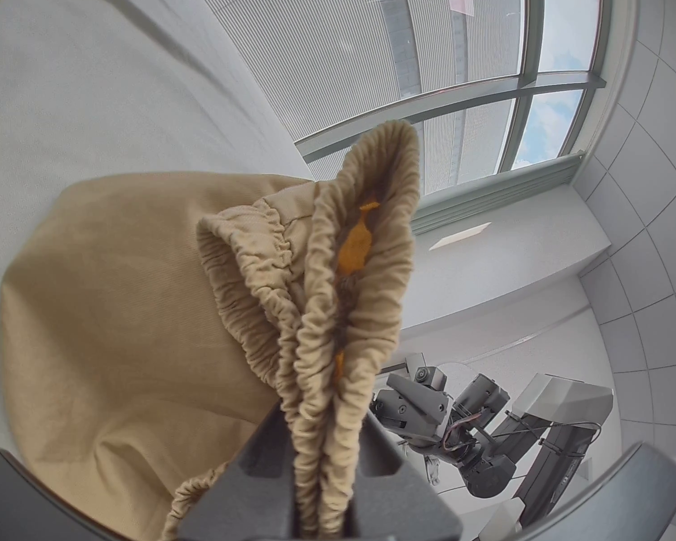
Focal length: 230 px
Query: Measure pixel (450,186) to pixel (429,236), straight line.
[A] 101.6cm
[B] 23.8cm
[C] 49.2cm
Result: [C]
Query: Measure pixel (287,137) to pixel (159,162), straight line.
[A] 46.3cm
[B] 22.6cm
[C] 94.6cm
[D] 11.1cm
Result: [C]
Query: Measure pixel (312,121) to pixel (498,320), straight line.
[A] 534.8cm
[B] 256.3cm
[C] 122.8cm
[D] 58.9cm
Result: [B]
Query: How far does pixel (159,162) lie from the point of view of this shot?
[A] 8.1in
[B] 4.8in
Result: [A]
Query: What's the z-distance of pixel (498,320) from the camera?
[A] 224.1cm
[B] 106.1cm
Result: [A]
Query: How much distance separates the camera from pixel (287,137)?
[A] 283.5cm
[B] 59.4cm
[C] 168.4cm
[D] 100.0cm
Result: [D]
